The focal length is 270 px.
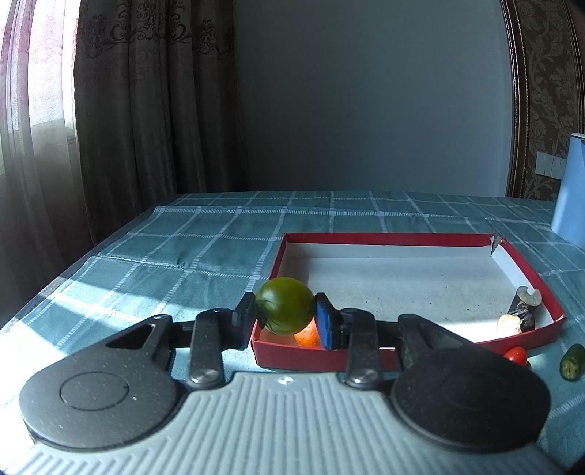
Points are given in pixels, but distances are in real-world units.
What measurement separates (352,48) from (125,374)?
4.035 feet

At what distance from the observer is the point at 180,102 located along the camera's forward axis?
85.1 centimetres

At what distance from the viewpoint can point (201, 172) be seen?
983 mm

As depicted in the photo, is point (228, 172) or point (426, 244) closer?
point (426, 244)

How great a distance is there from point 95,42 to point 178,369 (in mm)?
977

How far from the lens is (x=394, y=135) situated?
1.012 meters

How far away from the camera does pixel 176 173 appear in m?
0.946

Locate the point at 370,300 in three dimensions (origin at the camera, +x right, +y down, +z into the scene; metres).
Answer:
(0.087, 0.071, 0.268)

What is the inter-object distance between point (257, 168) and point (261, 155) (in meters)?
0.073

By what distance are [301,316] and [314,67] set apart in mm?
1175

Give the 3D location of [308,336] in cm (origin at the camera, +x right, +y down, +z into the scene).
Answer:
(1.7, 8.1, 20.1)

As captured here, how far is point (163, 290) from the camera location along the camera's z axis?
0.300 m

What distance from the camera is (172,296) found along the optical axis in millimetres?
289

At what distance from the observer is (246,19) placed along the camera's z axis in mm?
1016

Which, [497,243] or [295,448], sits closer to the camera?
[295,448]

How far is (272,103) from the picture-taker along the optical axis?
115.8 centimetres

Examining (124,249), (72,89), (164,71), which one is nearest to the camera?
(124,249)

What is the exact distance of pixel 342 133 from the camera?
110.1 cm

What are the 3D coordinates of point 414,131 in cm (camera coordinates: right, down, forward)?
(52.1, -41.0, 97.1)

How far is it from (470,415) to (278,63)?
51.59 inches

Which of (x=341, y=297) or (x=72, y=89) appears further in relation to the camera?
(x=72, y=89)

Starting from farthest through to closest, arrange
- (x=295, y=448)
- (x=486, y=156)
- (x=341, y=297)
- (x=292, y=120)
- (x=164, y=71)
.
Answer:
(x=292, y=120)
(x=486, y=156)
(x=164, y=71)
(x=341, y=297)
(x=295, y=448)

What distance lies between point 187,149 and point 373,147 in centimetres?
74.7
